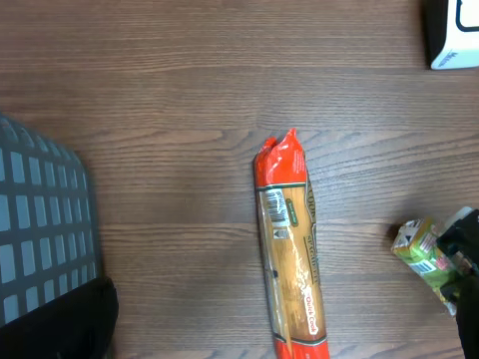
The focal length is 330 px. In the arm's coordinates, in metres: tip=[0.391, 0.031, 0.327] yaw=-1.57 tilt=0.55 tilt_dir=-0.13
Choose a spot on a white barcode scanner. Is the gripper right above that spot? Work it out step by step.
White barcode scanner: pixel (470, 24)
Where the gripper would land: (262, 230)
Offset right in the picture ≈ 0.251 m
Offset up in the picture ≈ 0.254 m
Picture right, in the arm's axes = (cos(yaw), sin(yaw)) = (cos(-1.57), sin(-1.57)) = (0.001, -1.000)
Picture up, in the arm's axes = (-sin(yaw), cos(yaw)) = (1.000, 0.001)
Move = offset right × picture right + offset up × picture up = 0.251 × (0.001, -1.000) + 0.254 × (1.000, 0.001) = (0.254, -0.251) m
New position = tip + move = (0.391, 0.031) + (0.254, -0.251) = (0.645, -0.220) m
Distance to move = √(0.254² + (-0.251)²) = 0.357 m
Lined up (within 0.02 m)? 0.357 ≥ 0.02, so no
